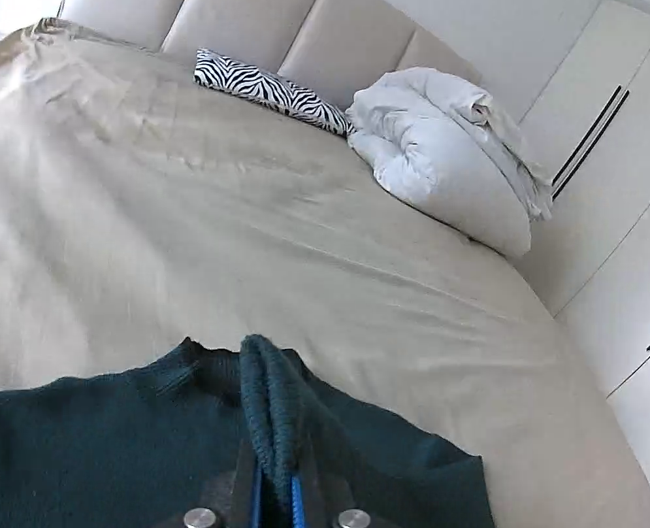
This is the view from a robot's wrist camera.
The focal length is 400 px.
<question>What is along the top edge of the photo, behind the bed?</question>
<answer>It is a padded beige headboard.</answer>
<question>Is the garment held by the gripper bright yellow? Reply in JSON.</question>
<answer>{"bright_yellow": false, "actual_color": "dark teal"}</answer>
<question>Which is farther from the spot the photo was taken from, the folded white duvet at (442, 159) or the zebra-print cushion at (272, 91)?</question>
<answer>It would be the zebra-print cushion.</answer>
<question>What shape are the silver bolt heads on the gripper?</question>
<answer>They are round.</answer>
